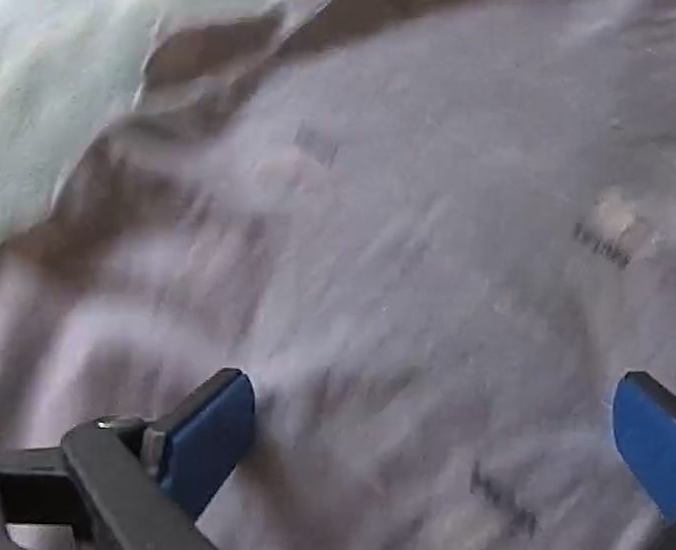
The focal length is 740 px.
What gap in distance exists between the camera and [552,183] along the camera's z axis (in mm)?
212

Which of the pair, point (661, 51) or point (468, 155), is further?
point (661, 51)

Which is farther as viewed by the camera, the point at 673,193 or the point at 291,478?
the point at 673,193

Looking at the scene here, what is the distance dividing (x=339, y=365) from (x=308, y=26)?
14.1 cm

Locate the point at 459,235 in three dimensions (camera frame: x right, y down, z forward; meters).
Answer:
(0.033, -0.011, 0.201)

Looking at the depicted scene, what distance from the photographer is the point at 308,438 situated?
165 millimetres

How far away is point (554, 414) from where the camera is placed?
0.543ft

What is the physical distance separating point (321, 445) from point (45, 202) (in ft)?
0.42

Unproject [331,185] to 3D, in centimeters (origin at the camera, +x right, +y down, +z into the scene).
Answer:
(-0.2, -2.6, 21.6)

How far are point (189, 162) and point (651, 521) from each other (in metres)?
0.16

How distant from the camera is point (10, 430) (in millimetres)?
168

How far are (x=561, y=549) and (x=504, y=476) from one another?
0.068 feet

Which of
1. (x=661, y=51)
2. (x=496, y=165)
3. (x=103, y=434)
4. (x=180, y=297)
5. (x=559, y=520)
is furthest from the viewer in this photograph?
(x=661, y=51)

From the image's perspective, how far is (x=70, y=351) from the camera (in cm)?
18.4

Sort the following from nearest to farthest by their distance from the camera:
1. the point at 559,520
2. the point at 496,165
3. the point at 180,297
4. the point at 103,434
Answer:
the point at 103,434, the point at 559,520, the point at 180,297, the point at 496,165

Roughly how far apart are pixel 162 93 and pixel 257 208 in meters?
0.07

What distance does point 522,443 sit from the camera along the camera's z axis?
16.2 centimetres

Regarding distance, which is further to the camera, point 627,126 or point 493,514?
point 627,126

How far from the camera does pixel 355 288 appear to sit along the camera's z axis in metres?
0.19

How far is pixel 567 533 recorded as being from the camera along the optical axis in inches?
5.83

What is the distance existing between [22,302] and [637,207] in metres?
0.18

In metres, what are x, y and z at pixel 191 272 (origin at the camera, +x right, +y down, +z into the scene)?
(-0.040, 0.000, 0.199)

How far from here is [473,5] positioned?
10.79 inches
